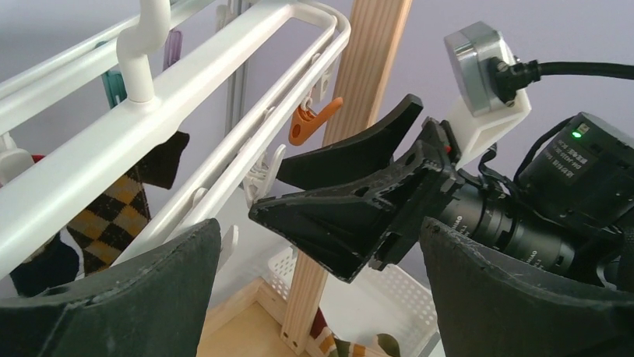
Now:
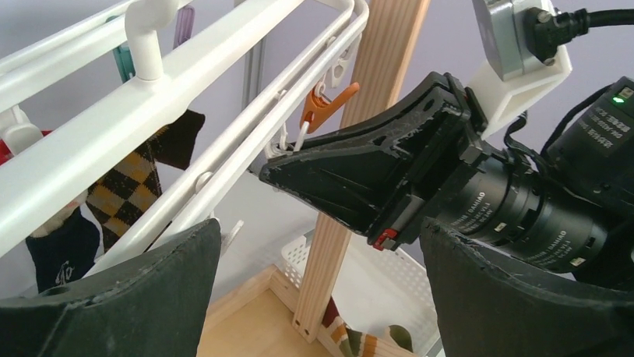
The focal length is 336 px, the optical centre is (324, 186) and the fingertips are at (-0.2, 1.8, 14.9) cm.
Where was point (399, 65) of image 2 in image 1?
[378, 80]
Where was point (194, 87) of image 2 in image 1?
[184, 108]
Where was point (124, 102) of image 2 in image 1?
[117, 124]
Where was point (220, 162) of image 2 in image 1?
[213, 178]
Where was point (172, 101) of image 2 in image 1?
[163, 122]
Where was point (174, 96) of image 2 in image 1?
[165, 117]
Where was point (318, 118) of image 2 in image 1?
[304, 132]
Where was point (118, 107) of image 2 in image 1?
[112, 130]
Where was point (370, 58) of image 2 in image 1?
[351, 73]
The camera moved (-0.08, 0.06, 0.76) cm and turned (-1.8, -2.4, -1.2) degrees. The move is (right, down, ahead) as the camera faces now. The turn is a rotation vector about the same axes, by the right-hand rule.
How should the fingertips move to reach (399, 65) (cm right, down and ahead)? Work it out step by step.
In image 1: (378, 80)
Lens distortion: small
Without the rotation = (378, 80) rotated by (1.8, 2.4, 1.2) degrees = (396, 69)
Parallax in y = 69 - 65 = 4 px, too small to triangulate
Estimated depth: about 28.3 cm
Right of the camera = (x - centre x) * depth / focal length = (399 - 324) * 28.3 / 336 = 6.3 cm
Down from the camera = (y - centre y) * depth / focal length = (65 - 186) * 28.3 / 336 = -10.2 cm
Offset = (right, down, depth) - fingertips = (6.3, -10.2, 28.3) - (-0.2, 1.8, 14.9) = (6.5, -12.0, 13.4) cm
If I closed now, would that point be between the fingertips? no
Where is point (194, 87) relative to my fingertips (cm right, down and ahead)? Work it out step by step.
In image 1: (184, 108)
Lens distortion: small
Without the rotation = (184, 108) rotated by (1.8, 2.4, 1.2) degrees = (201, 95)
Parallax in y = 95 - 87 = 8 px, too small to triangulate
Estimated depth: about 15.0 cm
Right of the camera = (x - centre x) * depth / focal length = (194 - 324) * 15.0 / 336 = -5.8 cm
Down from the camera = (y - centre y) * depth / focal length = (87 - 186) * 15.0 / 336 = -4.4 cm
Offset = (right, down, depth) - fingertips = (-5.8, -4.4, 15.0) - (-0.2, 1.8, 14.9) = (-5.6, -6.2, 0.1) cm
If I closed now, would that point be between the fingertips? no
